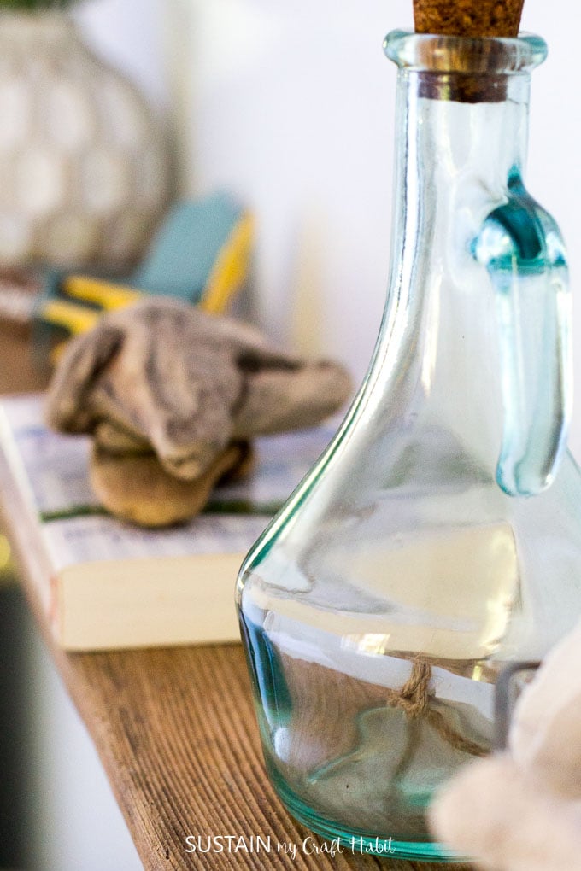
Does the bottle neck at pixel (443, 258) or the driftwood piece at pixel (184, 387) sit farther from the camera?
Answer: the driftwood piece
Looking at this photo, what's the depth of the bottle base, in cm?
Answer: approx. 52.5 centimeters
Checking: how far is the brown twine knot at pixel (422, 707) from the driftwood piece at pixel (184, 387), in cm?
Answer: approx. 21.7 centimeters
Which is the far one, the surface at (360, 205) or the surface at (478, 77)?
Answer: the surface at (360, 205)
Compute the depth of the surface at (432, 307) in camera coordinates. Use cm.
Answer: approx. 51.5 centimeters
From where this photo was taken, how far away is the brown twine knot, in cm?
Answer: approx. 51.7 centimeters
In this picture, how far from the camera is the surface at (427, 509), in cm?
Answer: approx. 51.6 centimeters
